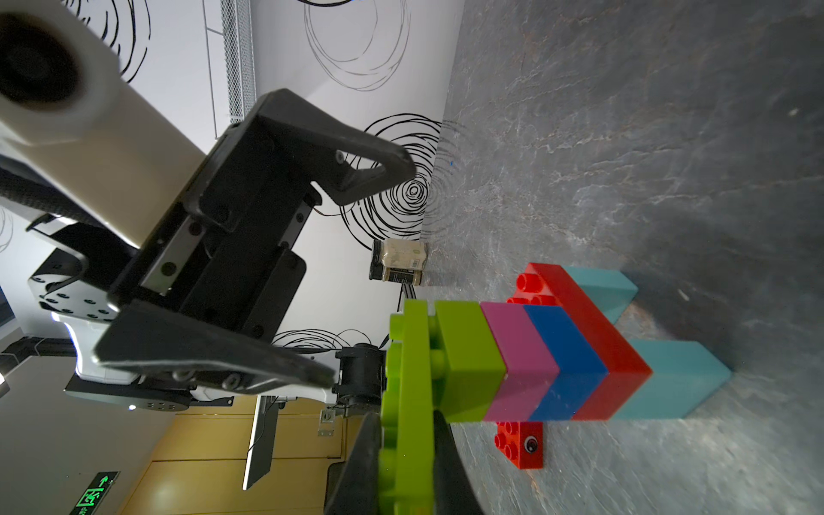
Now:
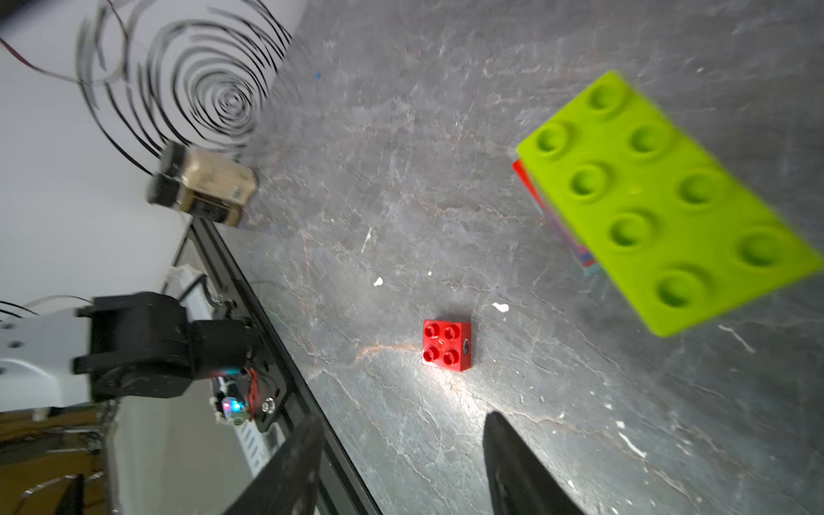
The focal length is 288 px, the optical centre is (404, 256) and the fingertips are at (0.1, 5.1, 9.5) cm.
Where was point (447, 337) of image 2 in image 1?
[508, 431]
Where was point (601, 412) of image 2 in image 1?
out of view
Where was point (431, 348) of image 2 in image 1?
[499, 437]
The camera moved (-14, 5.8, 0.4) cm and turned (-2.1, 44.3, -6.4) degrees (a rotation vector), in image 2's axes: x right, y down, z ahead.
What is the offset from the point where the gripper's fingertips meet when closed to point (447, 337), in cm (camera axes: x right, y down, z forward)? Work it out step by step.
Match in image 1: (508, 431)
Lens distortion: small
With the camera's turn undone = (508, 431) rotated by (2.1, -44.3, 6.4) degrees = (252, 424)
Parallax in x = 252 − 447 = -195 px
Pixels from centre = 252 − 404 = -152 px
Depth = (focal length × move right − pixels from centre × move ahead) ÷ parallax = (288 × (-14) − (-152) × 0.4) ÷ (-195) = (-4032 − (-60.8)) ÷ (-195) = -3971.2 ÷ (-195) = 20.4 cm
Right of the camera ≈ 3.1 cm
Down from the camera ≈ 5.4 cm
From the fingertips = (right, down, depth) − fingertips = (3.1, 5.4, 20.4) − (0.1, 5.1, 9.5) = (3.0, 0.3, 10.9) cm
Would the fingertips close on that exact spot? no
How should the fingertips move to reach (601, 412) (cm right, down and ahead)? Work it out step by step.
Match in image 1: out of view, so can't triangulate
Depth by eye ≈ 16.9 cm
Right of the camera ≈ 11.6 cm
Down from the camera ≈ 8.5 cm
From the fingertips = (right, down, depth) − fingertips = (11.6, 8.5, 16.9) − (0.1, 5.1, 9.5) = (11.5, 3.4, 7.4) cm
Would the fingertips close on that exact spot? no
